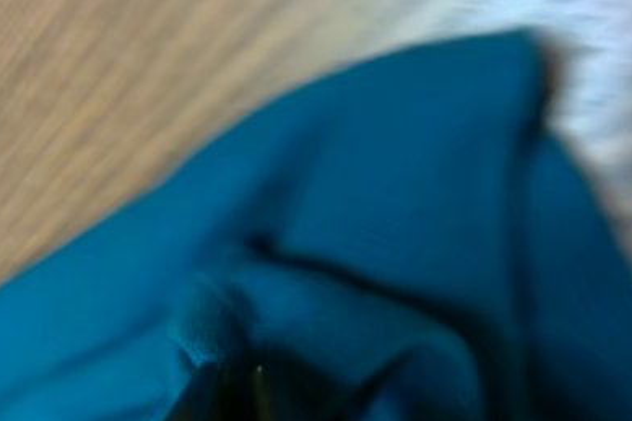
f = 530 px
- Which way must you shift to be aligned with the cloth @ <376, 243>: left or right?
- right
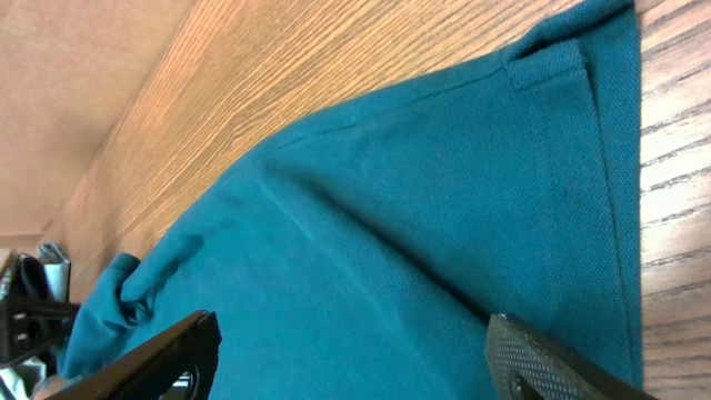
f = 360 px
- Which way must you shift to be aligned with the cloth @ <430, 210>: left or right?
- right
